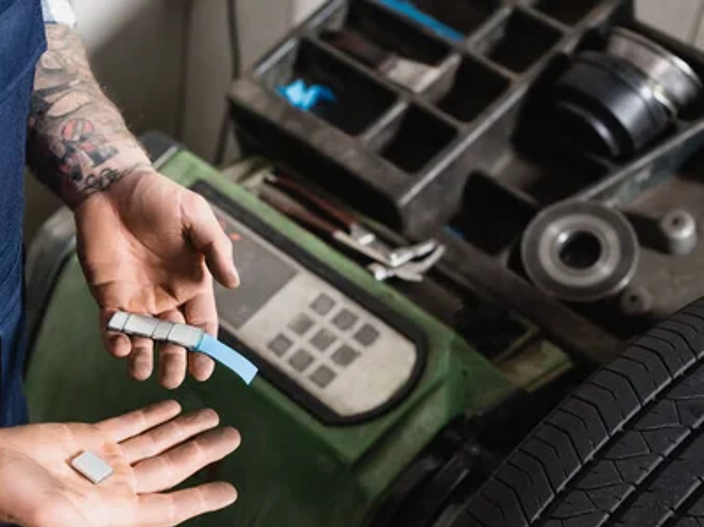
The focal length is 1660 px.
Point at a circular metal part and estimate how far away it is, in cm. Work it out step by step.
Pixel: (581, 251)
Opposite edges: (521, 249), (639, 254)
Size in the image = √((639 − 521)² + (254 − 249)²) = 118 px
Real size ≈ 10.3 cm
Depth = focal length × real size / size in the image = 1660 × 10.3 / 118 = 144.9 cm
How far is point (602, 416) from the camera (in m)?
1.24
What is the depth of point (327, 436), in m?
1.34
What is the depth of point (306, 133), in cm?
152.0
